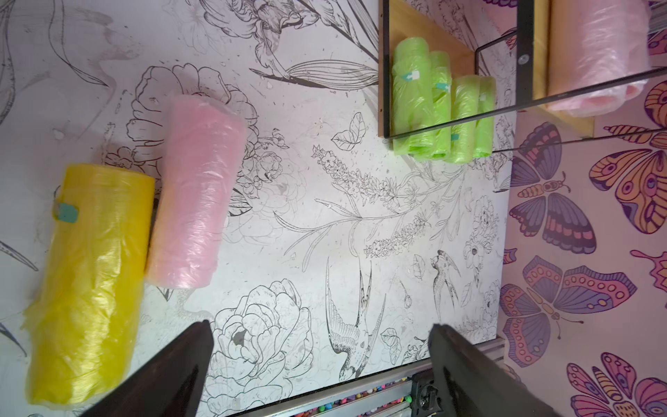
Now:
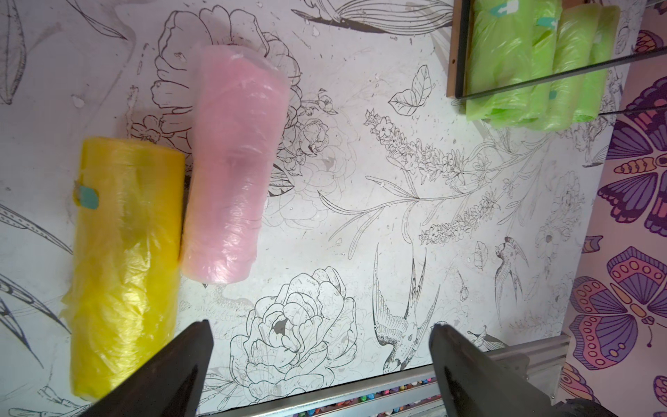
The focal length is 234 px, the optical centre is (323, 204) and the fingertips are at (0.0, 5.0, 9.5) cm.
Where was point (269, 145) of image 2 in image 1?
[229, 172]
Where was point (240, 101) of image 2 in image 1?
[206, 138]
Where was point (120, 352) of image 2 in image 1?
[85, 354]
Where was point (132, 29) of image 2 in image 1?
[113, 78]
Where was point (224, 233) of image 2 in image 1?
[188, 243]
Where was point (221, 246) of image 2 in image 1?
[186, 255]
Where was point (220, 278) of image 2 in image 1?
[183, 283]
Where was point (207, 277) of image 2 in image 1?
[172, 282]
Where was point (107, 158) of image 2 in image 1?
[88, 179]
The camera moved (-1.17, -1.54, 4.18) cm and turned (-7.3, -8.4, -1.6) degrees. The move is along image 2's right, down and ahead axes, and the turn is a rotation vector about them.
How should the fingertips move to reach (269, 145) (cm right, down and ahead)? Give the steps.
Same point in image 1: (229, 172)
Lens distortion: small
Without the rotation = (229, 172) rotated by (7.3, 8.4, 1.6) degrees = (266, 141)
Parallax in y = 141 - 145 = -4 px, too small to triangulate
Depth: about 15.9 cm
Right of the camera: about -3.7 cm
Down from the camera: about -3.7 cm
From the fingertips = (right, down, depth) - fingertips = (-3.7, -3.7, 15.9) - (0.0, 5.0, 9.5) = (-3.7, -8.7, 6.4) cm
Between the fingers? no
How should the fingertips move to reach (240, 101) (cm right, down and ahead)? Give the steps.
Same point in image 1: (206, 138)
Lens distortion: small
Without the rotation = (206, 138) rotated by (7.3, 8.4, 1.6) degrees = (244, 107)
Parallax in y = 107 - 101 = 6 px, too small to triangulate
Depth: about 14.1 cm
Right of the camera: about -4.9 cm
Down from the camera: about -5.8 cm
From the fingertips = (right, down, depth) - fingertips = (-4.9, -5.8, 14.1) - (0.0, 5.0, 9.5) = (-4.9, -10.8, 4.6) cm
Between the fingers? no
